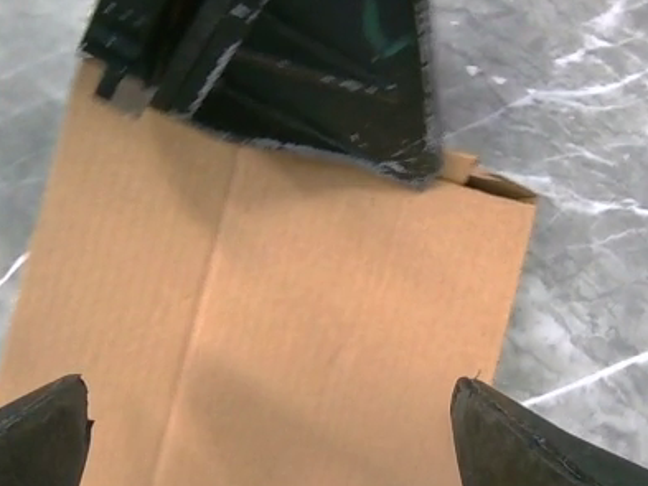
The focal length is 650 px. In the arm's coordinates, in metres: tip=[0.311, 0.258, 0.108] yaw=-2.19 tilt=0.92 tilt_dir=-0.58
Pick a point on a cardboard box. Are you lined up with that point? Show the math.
Cardboard box: at (269, 315)
Spot straight below the gripper: (280, 381)
Gap right in the image ≈ -0.003 m
Gap up in the image ≈ 0.018 m
Image right, in the arm's axes = (cos(yaw), sin(yaw)) = (cos(-2.19), sin(-2.19)) = (-0.580, -0.814)
Image up, in the arm's axes = (-sin(yaw), cos(yaw)) = (0.814, -0.580)
Move = gap right × image right + gap up × image up = -0.003 × (-0.580, -0.814) + 0.018 × (0.814, -0.580) = (0.016, -0.008) m
Target = tip + move = (0.311, 0.258) + (0.016, -0.008) = (0.327, 0.250) m
Length of the move = √(0.016² + (-0.008)²) = 0.018 m
Lined up (within 0.02 m)? 0.018 < 0.02, so yes
